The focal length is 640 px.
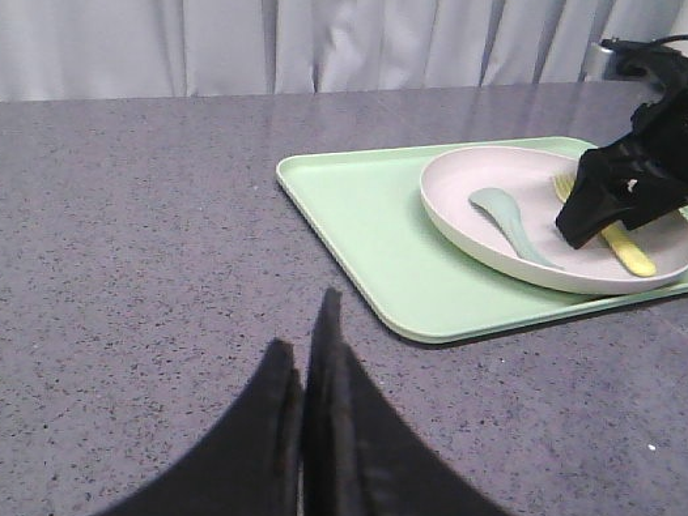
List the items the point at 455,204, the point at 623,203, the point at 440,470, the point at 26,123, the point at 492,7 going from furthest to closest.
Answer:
the point at 492,7 → the point at 26,123 → the point at 455,204 → the point at 623,203 → the point at 440,470

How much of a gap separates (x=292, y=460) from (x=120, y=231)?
0.423m

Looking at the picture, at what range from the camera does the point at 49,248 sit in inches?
17.76

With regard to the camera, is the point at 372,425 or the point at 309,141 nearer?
the point at 372,425

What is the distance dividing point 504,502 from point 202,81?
57.2 cm

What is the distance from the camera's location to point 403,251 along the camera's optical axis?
0.505m

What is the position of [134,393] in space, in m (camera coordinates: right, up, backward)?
(-0.115, -0.074, -0.350)

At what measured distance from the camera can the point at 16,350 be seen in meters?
0.365

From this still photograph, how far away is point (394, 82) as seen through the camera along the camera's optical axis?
2.813 ft

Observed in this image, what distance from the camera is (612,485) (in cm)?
34.4

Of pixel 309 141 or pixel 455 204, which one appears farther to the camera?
pixel 309 141

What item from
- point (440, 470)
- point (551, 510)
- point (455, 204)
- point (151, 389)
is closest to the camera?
point (440, 470)

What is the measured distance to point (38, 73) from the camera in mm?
660

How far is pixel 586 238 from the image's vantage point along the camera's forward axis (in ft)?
1.721

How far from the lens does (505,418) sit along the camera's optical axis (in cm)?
37.3

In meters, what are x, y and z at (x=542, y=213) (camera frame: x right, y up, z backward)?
(0.177, 0.040, -0.583)

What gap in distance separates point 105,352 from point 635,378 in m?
0.327

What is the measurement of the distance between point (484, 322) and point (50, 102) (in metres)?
0.517

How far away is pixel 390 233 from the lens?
526 millimetres

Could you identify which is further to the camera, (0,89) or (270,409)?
(0,89)

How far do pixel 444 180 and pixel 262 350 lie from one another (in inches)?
10.67

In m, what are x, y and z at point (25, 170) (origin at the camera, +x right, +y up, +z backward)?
(-0.274, 0.075, -0.543)

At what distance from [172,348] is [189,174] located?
0.235 metres
